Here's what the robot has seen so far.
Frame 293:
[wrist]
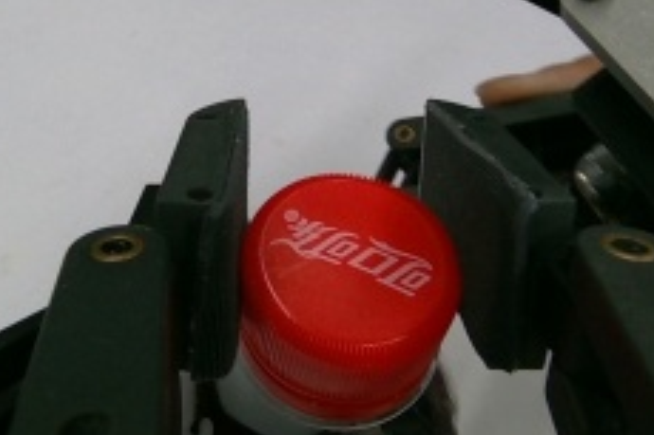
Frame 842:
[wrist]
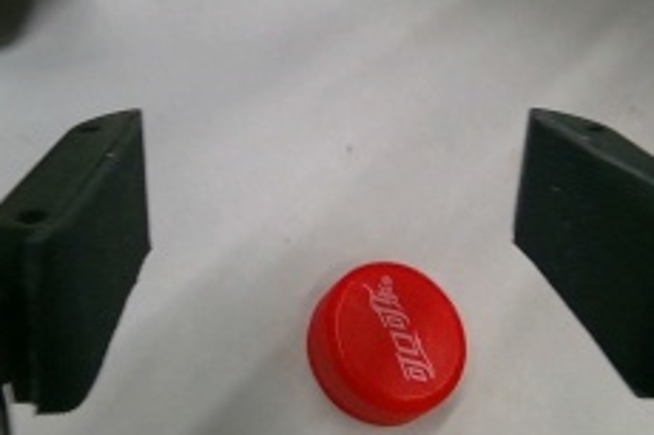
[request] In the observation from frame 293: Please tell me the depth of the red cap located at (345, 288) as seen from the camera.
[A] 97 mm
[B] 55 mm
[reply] [A]
